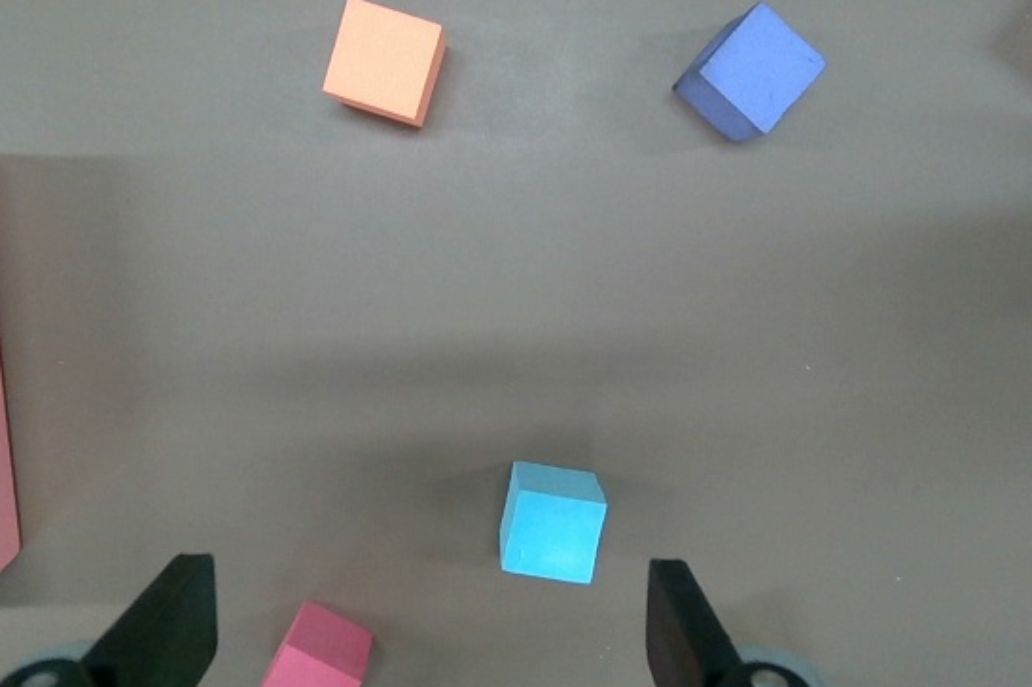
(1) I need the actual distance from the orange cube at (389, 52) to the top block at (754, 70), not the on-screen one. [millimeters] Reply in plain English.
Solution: roughly 224 millimeters
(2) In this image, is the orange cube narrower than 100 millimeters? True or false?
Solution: True.
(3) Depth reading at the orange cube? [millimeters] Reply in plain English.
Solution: I'd estimate 442 millimeters.
